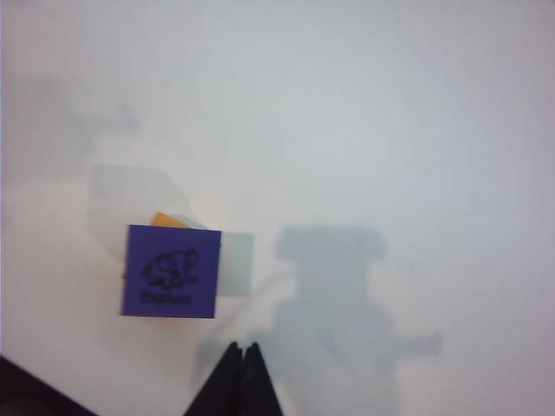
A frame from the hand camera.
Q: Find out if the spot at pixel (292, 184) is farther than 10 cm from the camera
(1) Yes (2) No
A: (1)
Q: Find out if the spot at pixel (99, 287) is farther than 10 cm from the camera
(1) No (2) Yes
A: (2)
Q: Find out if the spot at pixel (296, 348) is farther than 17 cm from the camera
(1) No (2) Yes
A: (2)
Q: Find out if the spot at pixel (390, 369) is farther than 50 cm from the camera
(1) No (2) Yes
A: (1)
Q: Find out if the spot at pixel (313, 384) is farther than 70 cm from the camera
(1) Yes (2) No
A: (2)
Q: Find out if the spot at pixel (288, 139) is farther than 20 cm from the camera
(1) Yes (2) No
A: (1)
